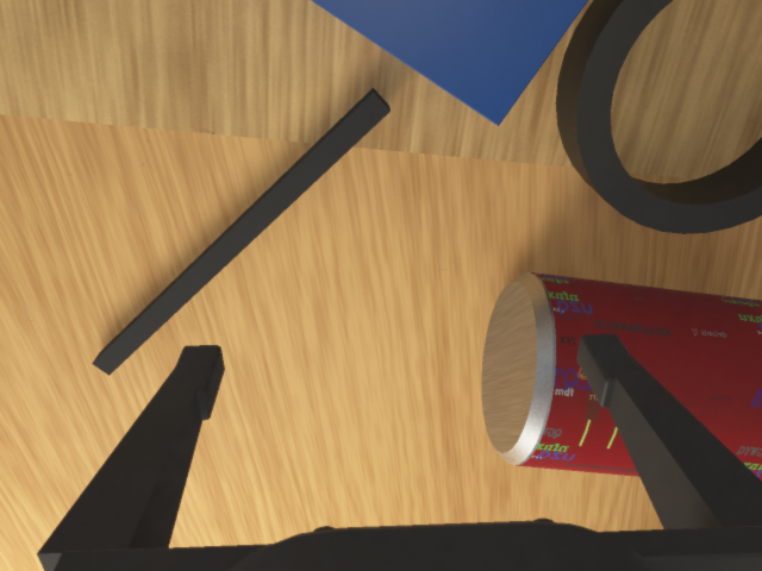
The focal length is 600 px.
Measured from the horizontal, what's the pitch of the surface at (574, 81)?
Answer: Around 90 degrees
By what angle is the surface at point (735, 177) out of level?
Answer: Around 90 degrees
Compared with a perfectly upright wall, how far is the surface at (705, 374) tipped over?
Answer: Around 51 degrees
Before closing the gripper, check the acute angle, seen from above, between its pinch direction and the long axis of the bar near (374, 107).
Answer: Around 42 degrees
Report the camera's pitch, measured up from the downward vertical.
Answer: Around 28 degrees
